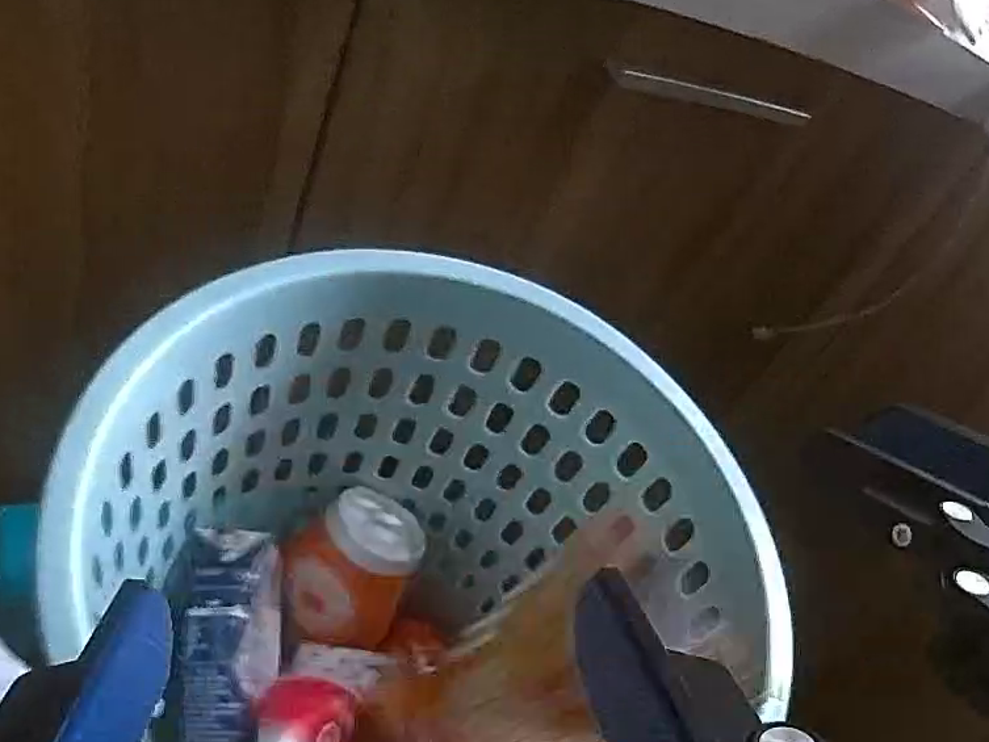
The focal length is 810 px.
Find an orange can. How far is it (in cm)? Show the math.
Pixel: (351, 579)
Opposite edges: (312, 642), (378, 493)
Apparent size = sqrt((378 - 312)^2 + (642 - 493)^2) = 163 px
Real size: about 9.0 cm
Depth = focal length * real size / apparent size = 810 * 9.0 / 163 = 44.7 cm
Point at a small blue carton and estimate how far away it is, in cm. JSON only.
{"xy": [226, 652], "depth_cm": 35.7}
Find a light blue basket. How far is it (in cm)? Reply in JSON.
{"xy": [751, 560], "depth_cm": 29.5}
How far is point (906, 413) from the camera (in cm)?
18.7
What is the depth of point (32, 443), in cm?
47.3
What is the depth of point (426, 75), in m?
0.34
